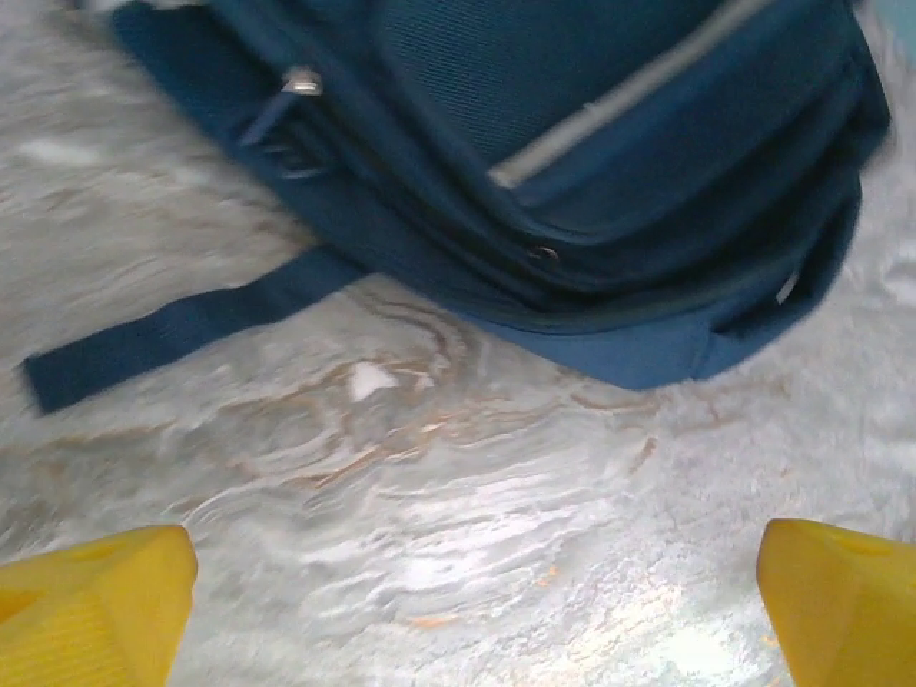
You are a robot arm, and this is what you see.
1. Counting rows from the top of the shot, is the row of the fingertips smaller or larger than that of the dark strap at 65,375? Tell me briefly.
The row number is larger for the fingertips.
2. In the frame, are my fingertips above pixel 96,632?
Yes.
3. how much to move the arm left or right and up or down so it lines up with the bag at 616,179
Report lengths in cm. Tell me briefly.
6cm to the right and 3cm up.
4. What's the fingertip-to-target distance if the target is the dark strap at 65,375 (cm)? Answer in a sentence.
I'd put it at 22cm.
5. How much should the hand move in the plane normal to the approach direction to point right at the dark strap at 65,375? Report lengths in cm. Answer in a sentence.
Move the gripper 17cm to the left and 4cm down.
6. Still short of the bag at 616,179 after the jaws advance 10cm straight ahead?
yes
